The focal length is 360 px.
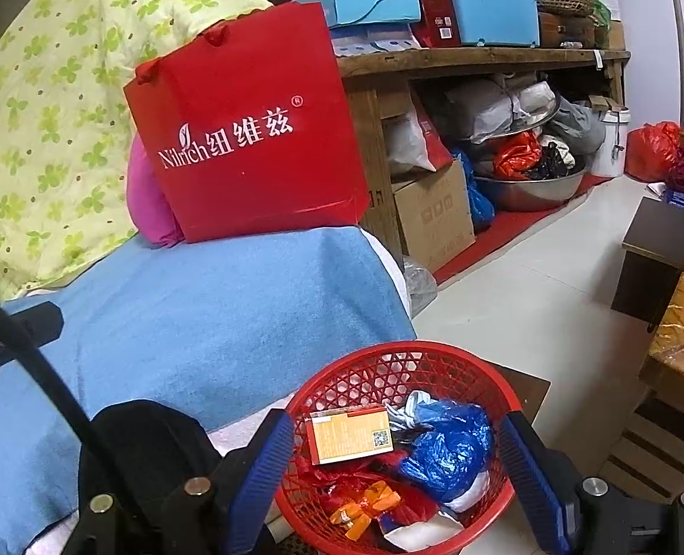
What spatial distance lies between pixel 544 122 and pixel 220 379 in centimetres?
132.3

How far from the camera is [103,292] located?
602 millimetres

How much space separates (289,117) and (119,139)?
0.951m

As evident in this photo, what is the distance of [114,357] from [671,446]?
0.641 metres

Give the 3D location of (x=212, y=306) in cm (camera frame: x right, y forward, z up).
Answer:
(-16.6, 43.8, -3.3)

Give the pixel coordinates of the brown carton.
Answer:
(434, 215)

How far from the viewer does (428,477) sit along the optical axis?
0.902 ft

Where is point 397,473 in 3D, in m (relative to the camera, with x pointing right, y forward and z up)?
(0.048, 0.294, -0.181)

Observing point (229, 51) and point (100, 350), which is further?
point (100, 350)

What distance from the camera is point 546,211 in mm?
1207

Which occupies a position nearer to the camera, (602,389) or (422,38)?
(602,389)

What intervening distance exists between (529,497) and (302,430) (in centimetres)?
31.7

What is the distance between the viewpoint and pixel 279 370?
372 mm

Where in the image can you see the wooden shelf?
(480, 58)

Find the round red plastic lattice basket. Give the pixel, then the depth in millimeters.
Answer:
[395,452], 318 millimeters

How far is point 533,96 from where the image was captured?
1.003 metres

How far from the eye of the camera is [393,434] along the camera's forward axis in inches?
14.23

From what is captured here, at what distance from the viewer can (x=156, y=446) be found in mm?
250

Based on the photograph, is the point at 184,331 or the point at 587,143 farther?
the point at 587,143

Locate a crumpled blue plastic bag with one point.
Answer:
(445, 449)

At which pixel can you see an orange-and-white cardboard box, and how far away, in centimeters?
(351,436), 31.8 centimeters

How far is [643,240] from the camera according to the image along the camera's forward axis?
0.619 meters
